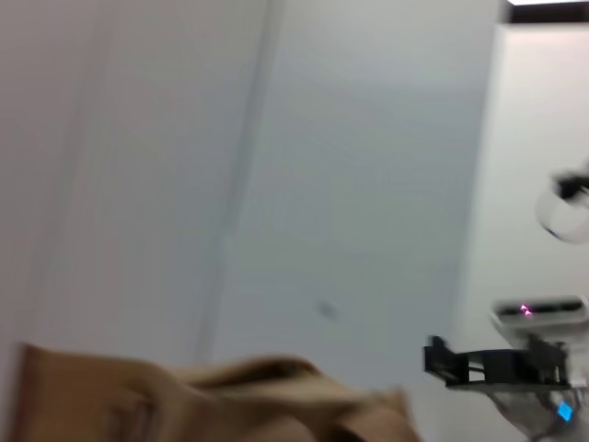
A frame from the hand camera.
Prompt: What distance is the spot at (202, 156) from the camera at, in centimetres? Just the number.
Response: 92.4

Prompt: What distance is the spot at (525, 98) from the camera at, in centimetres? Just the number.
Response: 191.1

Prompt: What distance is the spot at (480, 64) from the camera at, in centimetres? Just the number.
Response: 91.8

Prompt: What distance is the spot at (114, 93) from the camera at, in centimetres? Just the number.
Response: 69.6

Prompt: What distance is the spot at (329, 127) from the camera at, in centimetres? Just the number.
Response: 97.7

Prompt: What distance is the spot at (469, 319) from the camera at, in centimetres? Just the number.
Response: 184.0

